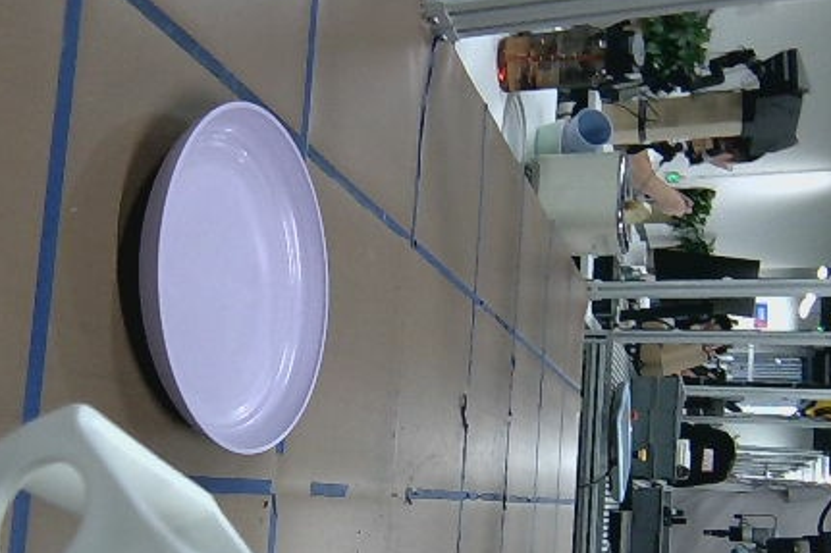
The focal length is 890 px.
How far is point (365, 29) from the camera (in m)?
0.71
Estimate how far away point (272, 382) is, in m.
0.57
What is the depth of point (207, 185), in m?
0.49
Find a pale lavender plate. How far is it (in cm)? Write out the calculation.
Position in the image: (232, 234)
Opposite edges: (233, 103), (233, 449)
Span in pixels = 449 − 103 = 346 px
Physical span ≈ 19.1 cm
Depth = focal length × physical span ÷ span in pixels = 890 × 19.1 ÷ 346 = 49.1 cm
